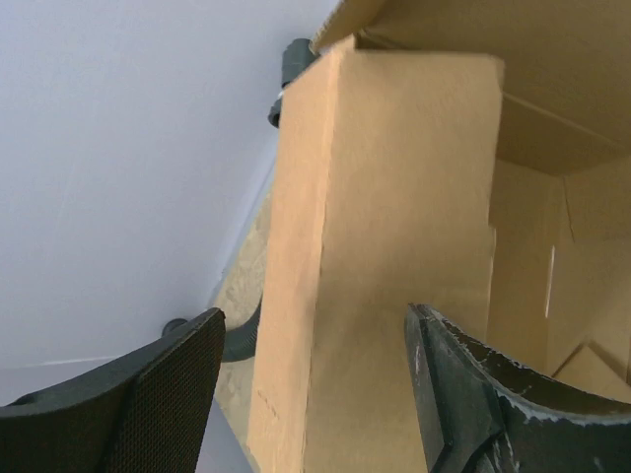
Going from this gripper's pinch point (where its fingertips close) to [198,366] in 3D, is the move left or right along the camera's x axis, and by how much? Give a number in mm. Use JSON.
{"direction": "left", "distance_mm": 32}

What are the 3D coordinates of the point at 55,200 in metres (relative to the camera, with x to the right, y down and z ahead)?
(-0.308, -0.043, 0.523)

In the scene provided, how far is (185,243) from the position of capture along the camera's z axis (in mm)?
656

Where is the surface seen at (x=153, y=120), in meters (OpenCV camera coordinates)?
(-0.195, -0.140, 0.526)

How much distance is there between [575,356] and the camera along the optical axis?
0.32 meters

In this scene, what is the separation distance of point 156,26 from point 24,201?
0.25 m

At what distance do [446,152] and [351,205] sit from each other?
0.144 feet

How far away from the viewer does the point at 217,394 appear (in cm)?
12.1

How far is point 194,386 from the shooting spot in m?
0.11

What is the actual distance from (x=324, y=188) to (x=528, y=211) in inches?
9.84

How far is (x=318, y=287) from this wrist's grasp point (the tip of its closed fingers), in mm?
11

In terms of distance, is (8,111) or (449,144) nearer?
(449,144)

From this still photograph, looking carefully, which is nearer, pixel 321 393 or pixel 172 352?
pixel 172 352

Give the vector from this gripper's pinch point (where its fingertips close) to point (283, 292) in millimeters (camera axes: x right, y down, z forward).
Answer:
(-16, -1, 40)

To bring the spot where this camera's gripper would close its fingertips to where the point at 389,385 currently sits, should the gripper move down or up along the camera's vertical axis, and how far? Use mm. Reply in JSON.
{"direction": "down", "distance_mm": 31}

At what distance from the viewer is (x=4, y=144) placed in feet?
1.52

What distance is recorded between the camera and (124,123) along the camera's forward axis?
512mm

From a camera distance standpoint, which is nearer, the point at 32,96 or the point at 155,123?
the point at 32,96

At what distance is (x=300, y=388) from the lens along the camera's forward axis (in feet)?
0.53

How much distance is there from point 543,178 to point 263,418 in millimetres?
288

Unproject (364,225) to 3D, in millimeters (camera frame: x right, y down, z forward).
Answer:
(19, -4, 159)

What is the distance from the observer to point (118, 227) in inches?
23.04

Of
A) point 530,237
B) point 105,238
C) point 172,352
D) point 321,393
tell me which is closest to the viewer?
point 172,352

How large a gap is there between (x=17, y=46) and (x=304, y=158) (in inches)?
15.76

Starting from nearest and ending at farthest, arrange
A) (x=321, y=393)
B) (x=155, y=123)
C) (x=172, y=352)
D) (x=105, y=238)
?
1. (x=172, y=352)
2. (x=321, y=393)
3. (x=155, y=123)
4. (x=105, y=238)

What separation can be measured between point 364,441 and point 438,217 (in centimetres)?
8.9

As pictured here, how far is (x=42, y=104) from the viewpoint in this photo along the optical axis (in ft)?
1.51
